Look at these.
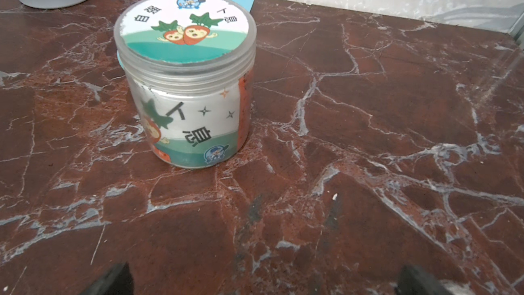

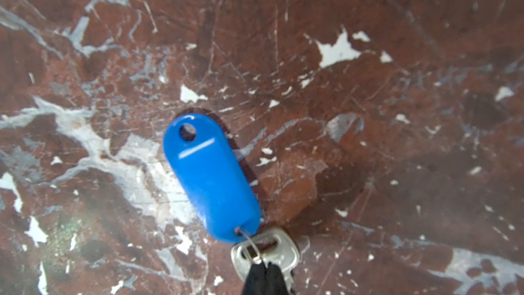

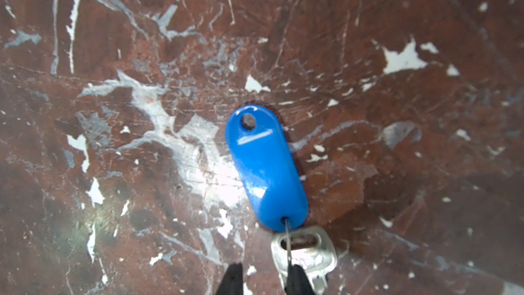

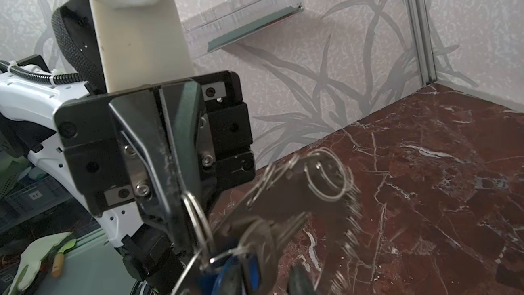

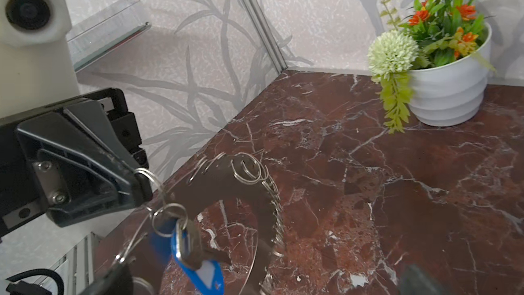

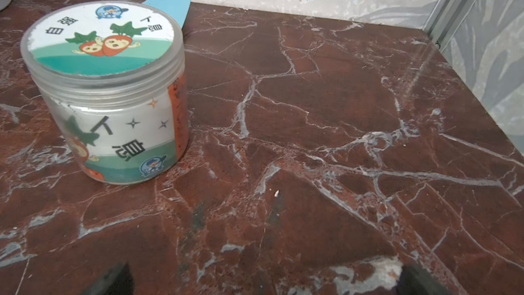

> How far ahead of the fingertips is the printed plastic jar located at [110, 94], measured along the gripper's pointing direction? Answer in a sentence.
The printed plastic jar located at [110, 94] lies ahead of the gripper tips, along the gripper axis, by 6.9 cm.
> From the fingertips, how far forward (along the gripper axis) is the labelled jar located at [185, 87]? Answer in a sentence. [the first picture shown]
The approach-axis offset between the TCP and the labelled jar located at [185, 87] is 7.7 cm.
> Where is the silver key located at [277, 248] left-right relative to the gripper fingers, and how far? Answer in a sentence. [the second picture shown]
Measured sideways from the fingers, the position of the silver key located at [277, 248] is 0.8 cm to the right.
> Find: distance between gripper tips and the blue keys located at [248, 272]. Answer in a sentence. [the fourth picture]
The separation between the fingertips and the blue keys located at [248, 272] measures 0.5 cm.
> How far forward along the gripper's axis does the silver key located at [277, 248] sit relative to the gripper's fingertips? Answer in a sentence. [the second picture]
Depth-wise, along the approach, the silver key located at [277, 248] lies in front of the fingers by 1.2 cm.
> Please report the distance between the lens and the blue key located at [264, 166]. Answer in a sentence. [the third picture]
The depth of the blue key located at [264, 166] is 10.1 cm.
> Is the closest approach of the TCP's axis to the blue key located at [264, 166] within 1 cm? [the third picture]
No.
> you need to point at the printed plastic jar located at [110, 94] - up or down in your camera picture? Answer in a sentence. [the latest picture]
To aim directly at the printed plastic jar located at [110, 94], the end effector must shift, in its own camera frame, up.
